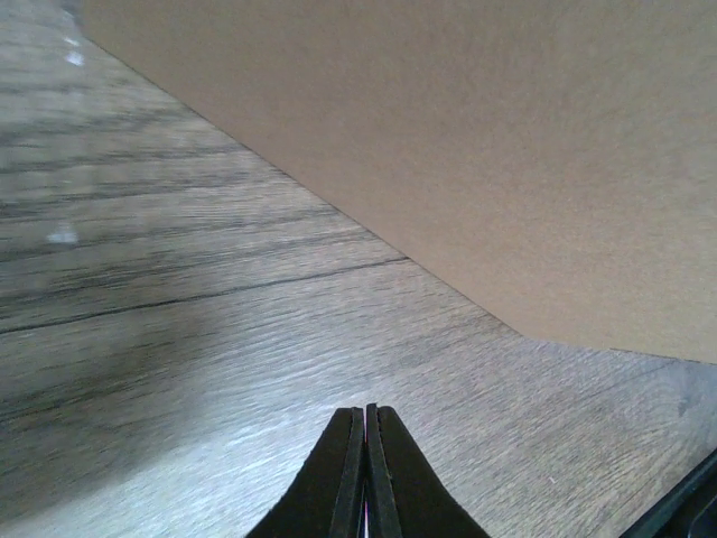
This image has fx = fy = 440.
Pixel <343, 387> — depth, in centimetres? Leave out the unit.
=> 15.5
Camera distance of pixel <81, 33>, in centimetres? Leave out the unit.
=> 11.6
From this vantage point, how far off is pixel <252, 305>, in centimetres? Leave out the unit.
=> 13.9
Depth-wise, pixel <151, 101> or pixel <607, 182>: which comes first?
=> pixel <607, 182>
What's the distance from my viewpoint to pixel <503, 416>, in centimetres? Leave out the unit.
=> 19.7
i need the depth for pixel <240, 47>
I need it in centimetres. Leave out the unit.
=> 9.1
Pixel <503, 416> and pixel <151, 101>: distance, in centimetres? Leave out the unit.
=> 18.3
